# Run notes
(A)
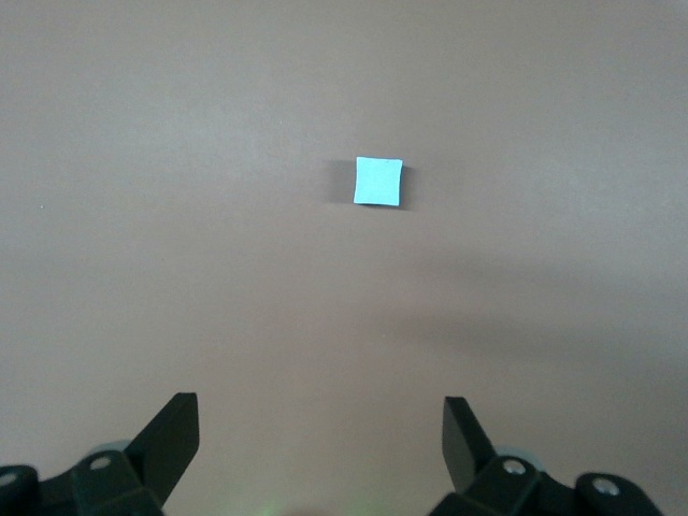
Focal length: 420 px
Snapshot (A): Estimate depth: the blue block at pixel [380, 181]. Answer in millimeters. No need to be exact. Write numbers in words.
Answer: Five hundred thirty-eight millimetres.
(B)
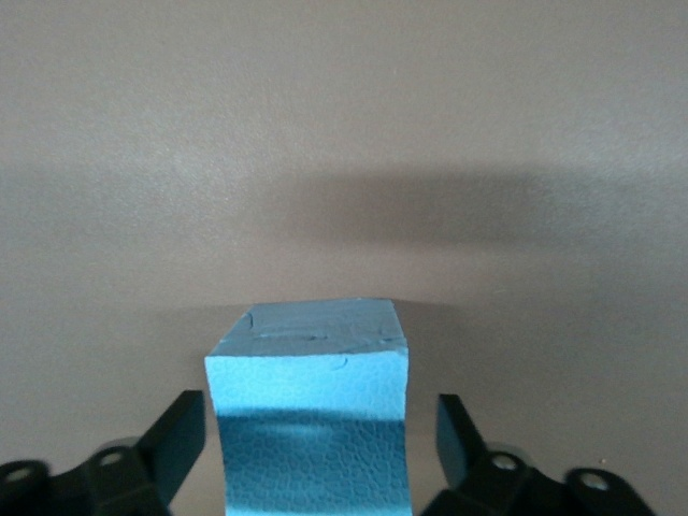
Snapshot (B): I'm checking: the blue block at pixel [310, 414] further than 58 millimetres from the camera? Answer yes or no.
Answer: Yes.
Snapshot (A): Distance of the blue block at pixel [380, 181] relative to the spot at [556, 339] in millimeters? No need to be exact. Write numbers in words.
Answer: Three hundred sixty millimetres.
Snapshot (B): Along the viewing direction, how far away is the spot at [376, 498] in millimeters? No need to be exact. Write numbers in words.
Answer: One hundred twenty millimetres.
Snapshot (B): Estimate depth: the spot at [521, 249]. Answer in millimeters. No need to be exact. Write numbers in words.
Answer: One hundred seventy-three millimetres.
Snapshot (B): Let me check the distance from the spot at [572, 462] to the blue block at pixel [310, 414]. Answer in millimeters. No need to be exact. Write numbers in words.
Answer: One hundred forty-one millimetres.
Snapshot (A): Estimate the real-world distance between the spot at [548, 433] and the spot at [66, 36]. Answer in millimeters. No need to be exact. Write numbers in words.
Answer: Nine hundred twenty-seven millimetres.
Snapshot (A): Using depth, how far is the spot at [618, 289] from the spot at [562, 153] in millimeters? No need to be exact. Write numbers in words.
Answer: Two hundred eighteen millimetres.
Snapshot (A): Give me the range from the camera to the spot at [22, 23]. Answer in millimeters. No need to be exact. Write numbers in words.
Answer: Five hundred eighty-seven millimetres.
